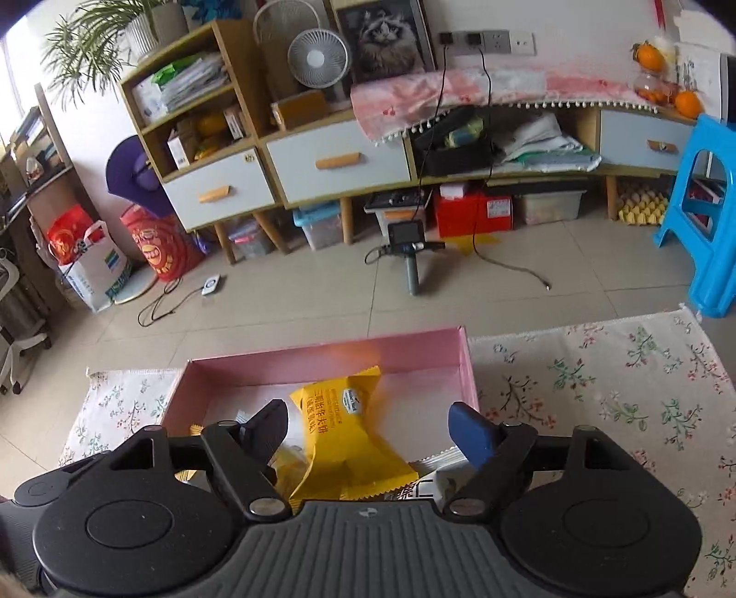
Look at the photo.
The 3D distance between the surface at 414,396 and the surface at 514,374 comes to 8.3 cm.
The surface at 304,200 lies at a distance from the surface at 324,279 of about 23.9 cm.
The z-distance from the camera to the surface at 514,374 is 25.5 cm.
